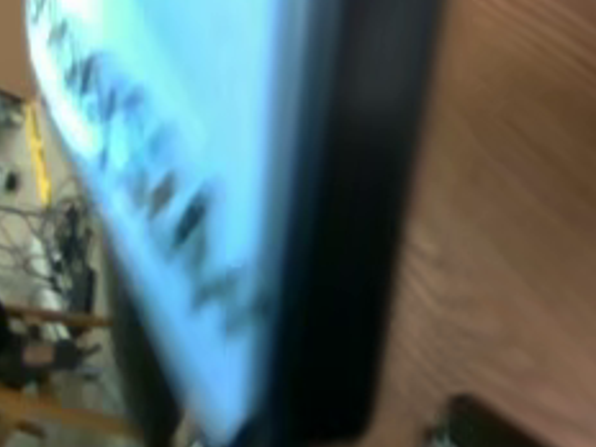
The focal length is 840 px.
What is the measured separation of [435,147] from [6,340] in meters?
1.602

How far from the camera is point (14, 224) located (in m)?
3.029

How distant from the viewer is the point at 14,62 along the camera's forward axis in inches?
32.85

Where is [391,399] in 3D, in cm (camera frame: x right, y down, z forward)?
(5.4, 10.7, 55.2)

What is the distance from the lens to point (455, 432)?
97 mm

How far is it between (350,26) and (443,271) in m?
0.519

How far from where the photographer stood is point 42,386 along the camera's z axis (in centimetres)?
198.1

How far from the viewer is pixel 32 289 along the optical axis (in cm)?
275.5

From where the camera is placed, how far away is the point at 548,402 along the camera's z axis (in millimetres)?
477

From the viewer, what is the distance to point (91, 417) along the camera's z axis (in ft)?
6.475

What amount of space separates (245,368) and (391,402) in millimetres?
518

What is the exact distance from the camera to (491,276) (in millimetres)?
522

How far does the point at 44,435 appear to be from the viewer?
7.154ft

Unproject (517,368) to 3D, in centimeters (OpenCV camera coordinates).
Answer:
(11.5, 7.7, 49.4)

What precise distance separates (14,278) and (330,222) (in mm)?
2966

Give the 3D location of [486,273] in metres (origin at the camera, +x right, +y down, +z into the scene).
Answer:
(0.107, 0.028, 0.526)
